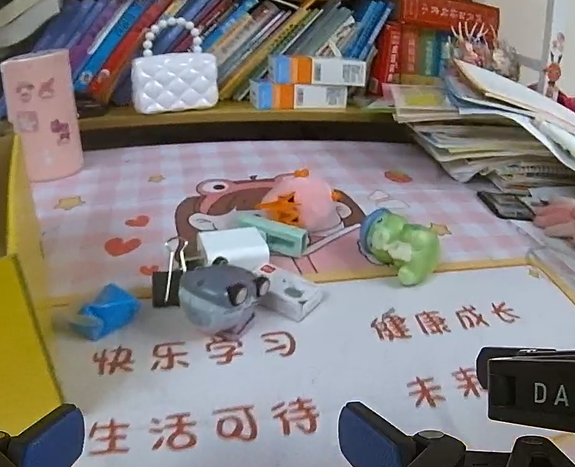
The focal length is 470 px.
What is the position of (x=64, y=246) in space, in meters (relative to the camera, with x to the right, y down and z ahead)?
(-0.205, 0.009, 0.401)

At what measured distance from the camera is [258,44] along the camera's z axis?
0.70 m

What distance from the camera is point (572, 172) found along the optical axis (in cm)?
58.4

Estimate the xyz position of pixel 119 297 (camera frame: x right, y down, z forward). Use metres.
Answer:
(-0.116, 0.043, 0.309)

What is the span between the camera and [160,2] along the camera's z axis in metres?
0.64

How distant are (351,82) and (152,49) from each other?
30.3 centimetres

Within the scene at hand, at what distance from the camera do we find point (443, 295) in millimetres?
378

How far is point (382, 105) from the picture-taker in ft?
2.21

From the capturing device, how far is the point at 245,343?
1.018ft

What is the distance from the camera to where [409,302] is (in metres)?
0.36

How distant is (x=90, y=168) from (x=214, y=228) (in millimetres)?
237

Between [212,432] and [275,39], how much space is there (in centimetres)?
61.0

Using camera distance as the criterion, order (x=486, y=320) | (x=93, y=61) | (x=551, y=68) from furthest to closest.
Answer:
(x=551, y=68) > (x=93, y=61) > (x=486, y=320)

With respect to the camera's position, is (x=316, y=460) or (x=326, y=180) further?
(x=326, y=180)

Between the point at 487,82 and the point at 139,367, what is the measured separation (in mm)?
591

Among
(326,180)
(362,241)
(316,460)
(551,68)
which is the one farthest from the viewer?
(551,68)

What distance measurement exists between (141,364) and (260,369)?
7.7cm

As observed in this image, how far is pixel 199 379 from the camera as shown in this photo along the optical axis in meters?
0.28

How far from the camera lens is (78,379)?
0.27 m

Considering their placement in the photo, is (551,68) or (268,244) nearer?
(268,244)

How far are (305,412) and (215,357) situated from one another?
2.83 inches

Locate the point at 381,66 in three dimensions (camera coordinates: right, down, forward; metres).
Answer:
(0.166, -0.285, 0.760)

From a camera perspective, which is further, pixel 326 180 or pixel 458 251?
pixel 326 180
